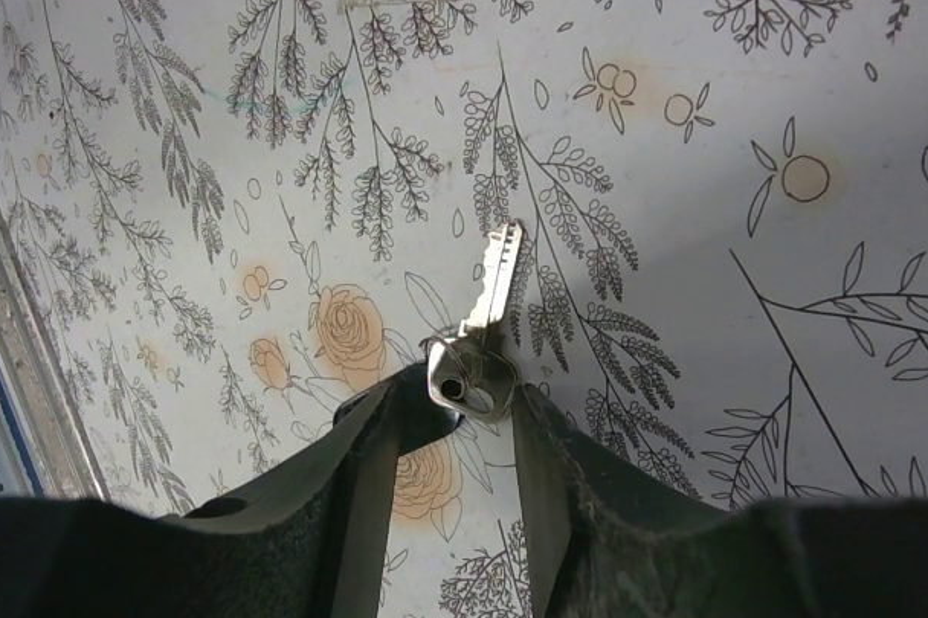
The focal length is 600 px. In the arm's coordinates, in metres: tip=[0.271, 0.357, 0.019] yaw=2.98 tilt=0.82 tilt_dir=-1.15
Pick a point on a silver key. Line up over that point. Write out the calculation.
Silver key: pixel (487, 322)
Where the gripper would land: (457, 395)
Error right in the image ≈ 0.002 m
Error up in the image ≈ 0.017 m
Image right, in the arm's axes = (cos(yaw), sin(yaw)) = (cos(2.98), sin(2.98)) = (-0.987, 0.161)
Image up, in the arm's axes = (-sin(yaw), cos(yaw)) = (-0.161, -0.987)
Move = error right × image right + error up × image up = 0.002 × (-0.987, 0.161) + 0.017 × (-0.161, -0.987) = (-0.005, -0.016) m
Goal = tip + move = (0.271, 0.357) + (-0.005, -0.016) = (0.266, 0.341) m
Length of the move = √((-0.005)² + (-0.016)²) = 0.017 m
Lined up to begin with (within 0.02 m)? 0.017 < 0.02, so yes
